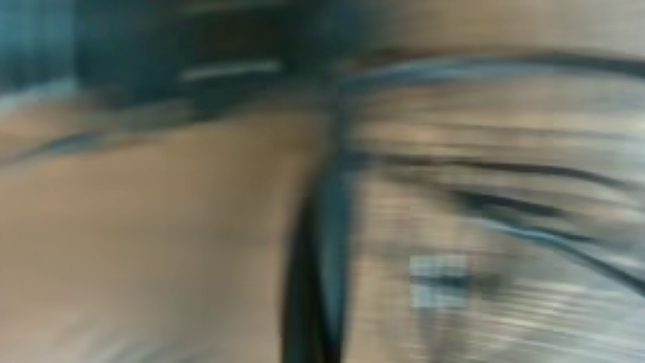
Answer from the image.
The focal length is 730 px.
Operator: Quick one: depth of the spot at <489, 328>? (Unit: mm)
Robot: Maybe 394 mm.
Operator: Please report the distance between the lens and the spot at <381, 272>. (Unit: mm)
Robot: It's 432 mm away.
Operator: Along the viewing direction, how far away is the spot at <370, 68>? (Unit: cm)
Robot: The camera is 40.6 cm from the spot at <370, 68>.
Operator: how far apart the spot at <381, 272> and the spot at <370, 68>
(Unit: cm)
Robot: Just about 12.0 cm.
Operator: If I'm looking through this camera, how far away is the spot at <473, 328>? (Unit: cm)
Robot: Roughly 40.0 cm.
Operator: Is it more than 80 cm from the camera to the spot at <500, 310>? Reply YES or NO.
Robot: NO.
